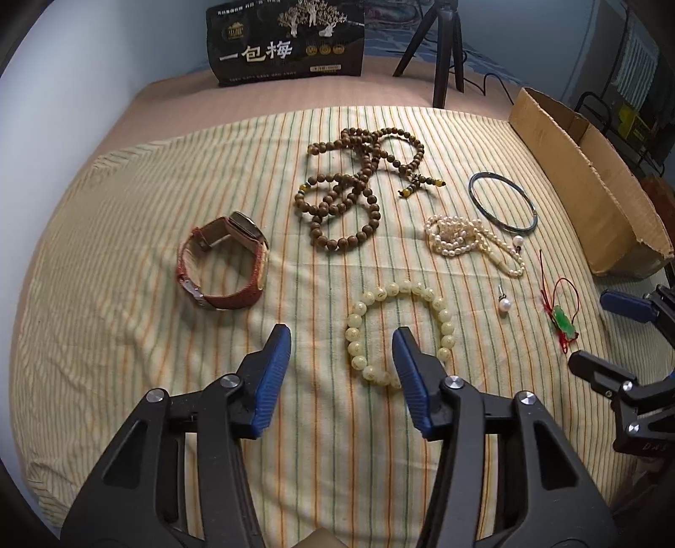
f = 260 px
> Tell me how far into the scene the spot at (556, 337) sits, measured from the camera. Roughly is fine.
13cm
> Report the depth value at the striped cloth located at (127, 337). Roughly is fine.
12cm
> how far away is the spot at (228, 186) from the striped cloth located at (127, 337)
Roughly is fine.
14cm
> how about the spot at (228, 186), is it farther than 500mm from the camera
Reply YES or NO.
NO
